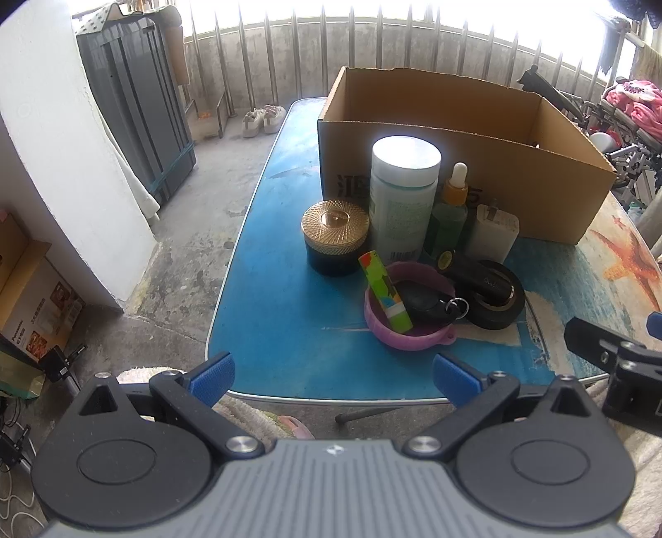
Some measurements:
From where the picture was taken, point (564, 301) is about 23.2 cm away.
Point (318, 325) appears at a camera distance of 23.3 cm.
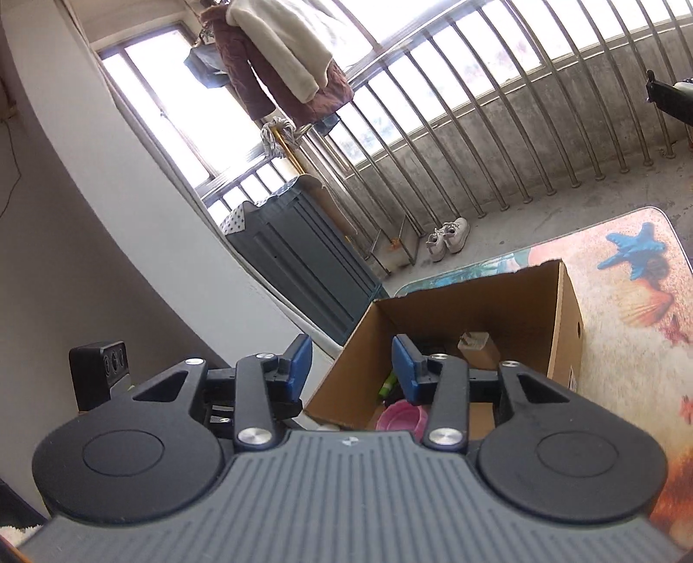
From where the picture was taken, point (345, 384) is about 47.5 cm away.
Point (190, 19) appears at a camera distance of 175.1 cm.
